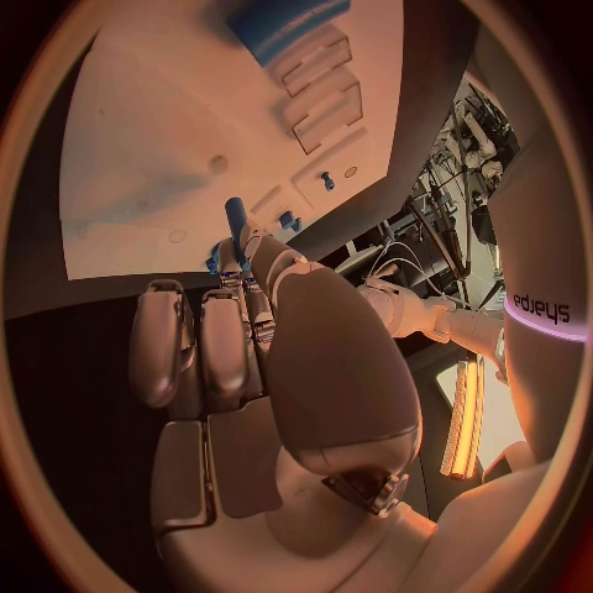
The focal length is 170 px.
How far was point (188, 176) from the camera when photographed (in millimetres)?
123

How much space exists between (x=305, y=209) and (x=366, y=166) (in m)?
0.12

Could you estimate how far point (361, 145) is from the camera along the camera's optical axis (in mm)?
177

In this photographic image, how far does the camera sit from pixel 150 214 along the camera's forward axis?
0.424ft

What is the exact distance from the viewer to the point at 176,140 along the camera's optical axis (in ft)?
0.29

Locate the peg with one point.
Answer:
(236,216)

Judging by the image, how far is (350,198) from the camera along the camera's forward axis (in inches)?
12.79

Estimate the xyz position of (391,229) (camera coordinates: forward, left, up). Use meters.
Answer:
(1.168, -0.805, 0.436)

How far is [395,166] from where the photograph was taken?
10.39 inches

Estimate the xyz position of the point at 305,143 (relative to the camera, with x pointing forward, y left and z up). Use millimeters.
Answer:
(134, -13, 117)

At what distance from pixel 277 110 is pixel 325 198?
0.591 feet

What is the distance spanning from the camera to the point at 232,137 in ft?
0.38

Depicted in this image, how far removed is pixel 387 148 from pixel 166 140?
0.29 meters

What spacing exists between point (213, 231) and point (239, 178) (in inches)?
3.42

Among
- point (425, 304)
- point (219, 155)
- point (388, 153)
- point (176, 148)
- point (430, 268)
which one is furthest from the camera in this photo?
point (430, 268)

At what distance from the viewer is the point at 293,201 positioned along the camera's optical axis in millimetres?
244

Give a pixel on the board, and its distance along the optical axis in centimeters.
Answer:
(162, 148), 8.7 centimeters

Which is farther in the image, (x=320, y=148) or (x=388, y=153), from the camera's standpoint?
(x=388, y=153)

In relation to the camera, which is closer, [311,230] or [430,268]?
[311,230]
